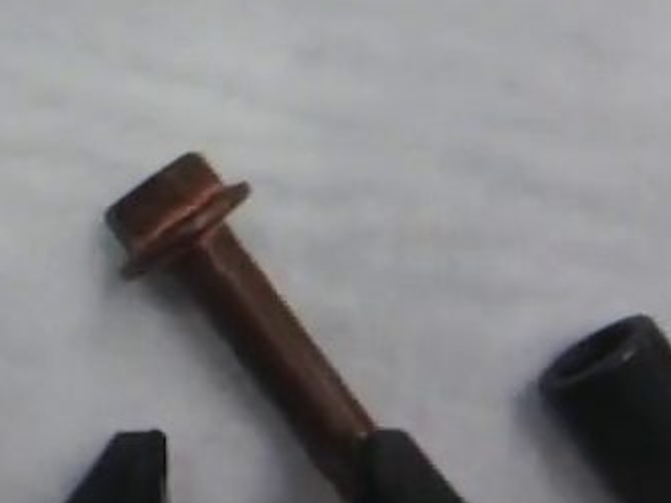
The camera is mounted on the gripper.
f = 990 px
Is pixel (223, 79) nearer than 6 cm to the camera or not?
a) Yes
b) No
b)

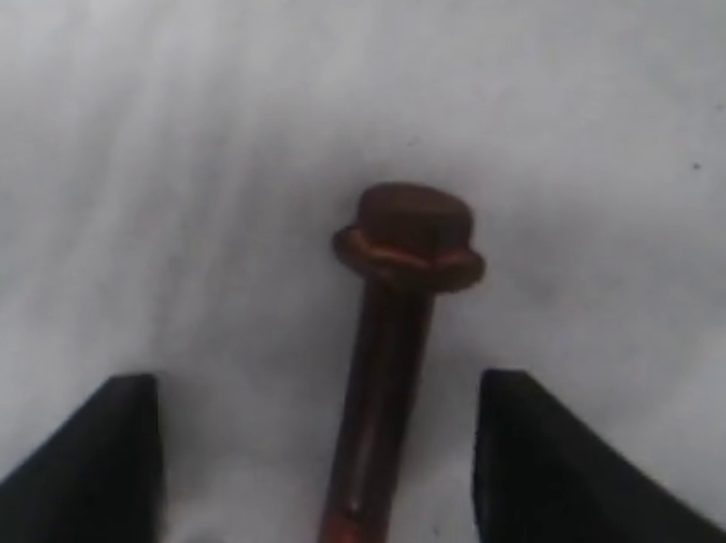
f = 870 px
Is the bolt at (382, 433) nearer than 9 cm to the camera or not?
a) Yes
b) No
b)

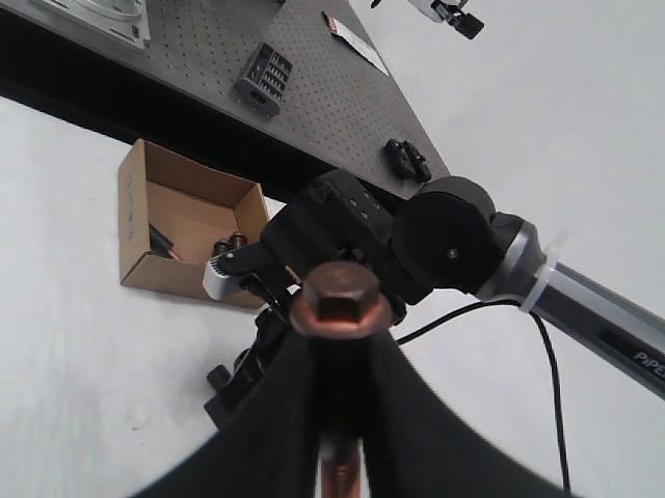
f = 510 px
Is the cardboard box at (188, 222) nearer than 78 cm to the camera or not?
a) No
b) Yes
b)

